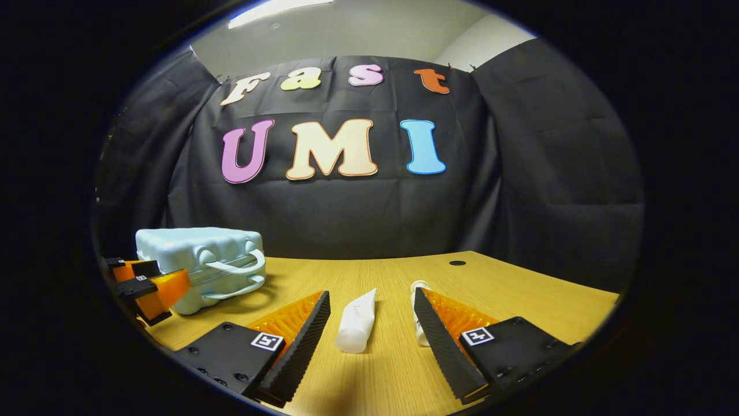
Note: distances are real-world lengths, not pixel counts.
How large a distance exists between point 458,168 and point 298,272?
2.864 ft

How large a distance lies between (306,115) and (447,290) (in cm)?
101.1

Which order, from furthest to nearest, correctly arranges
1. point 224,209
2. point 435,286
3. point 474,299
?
point 224,209
point 435,286
point 474,299

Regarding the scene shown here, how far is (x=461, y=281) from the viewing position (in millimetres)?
419

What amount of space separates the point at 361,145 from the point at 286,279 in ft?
2.22

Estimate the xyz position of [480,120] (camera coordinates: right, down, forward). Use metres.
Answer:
(0.690, -0.653, 0.867)

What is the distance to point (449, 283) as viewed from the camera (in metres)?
0.41

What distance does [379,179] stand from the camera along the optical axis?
78.5 cm

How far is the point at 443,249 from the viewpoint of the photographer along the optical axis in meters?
0.80

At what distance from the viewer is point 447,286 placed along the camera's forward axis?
39.5 centimetres

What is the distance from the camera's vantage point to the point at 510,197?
2.619ft

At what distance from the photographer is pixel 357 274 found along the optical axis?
541mm

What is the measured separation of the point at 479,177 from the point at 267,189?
40.98 inches

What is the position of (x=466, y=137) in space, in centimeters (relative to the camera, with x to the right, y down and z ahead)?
(53.6, -47.7, 85.3)

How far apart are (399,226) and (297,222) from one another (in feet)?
1.41

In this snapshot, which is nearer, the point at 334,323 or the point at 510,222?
the point at 334,323

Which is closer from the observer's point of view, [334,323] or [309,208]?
[334,323]

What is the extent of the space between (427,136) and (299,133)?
2.072 feet

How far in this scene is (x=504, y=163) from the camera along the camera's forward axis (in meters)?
0.83

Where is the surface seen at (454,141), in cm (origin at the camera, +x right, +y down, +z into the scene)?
(45.0, -43.3, 85.0)

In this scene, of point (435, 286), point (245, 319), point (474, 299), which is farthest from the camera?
point (435, 286)

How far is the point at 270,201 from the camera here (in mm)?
702

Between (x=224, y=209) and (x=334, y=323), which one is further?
(x=224, y=209)
